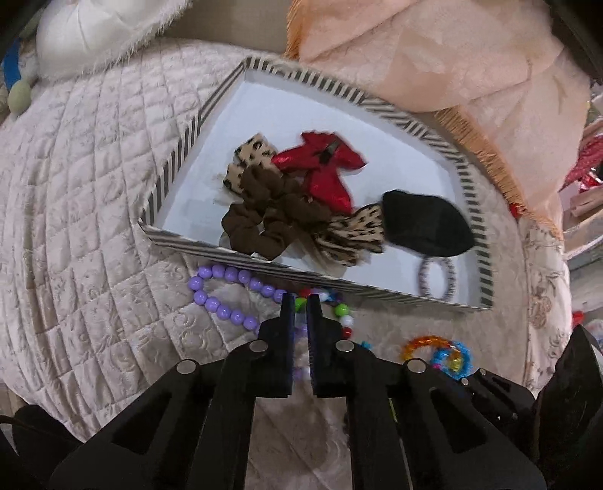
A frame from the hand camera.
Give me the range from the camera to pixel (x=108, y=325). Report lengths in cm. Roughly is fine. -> Maybe 11 cm.
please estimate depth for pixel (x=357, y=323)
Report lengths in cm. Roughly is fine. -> Its depth is about 17 cm.
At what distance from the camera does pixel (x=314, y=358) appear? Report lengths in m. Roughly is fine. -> 0.08 m from the camera.
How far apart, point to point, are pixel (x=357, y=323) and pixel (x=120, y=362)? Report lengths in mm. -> Straight line: 176 mm.
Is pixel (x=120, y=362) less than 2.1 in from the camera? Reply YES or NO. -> NO
